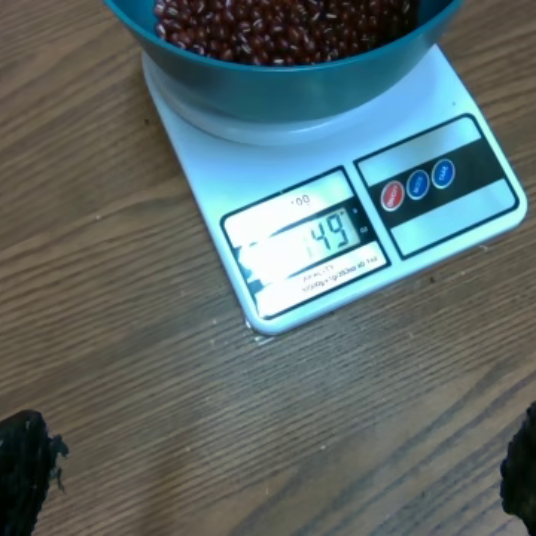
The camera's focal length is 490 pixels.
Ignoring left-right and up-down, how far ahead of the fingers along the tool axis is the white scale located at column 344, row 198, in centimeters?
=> Close to 15.9 cm.
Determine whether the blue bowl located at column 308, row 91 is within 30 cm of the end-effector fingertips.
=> Yes
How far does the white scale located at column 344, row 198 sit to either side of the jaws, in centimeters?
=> About 2.8 cm right.
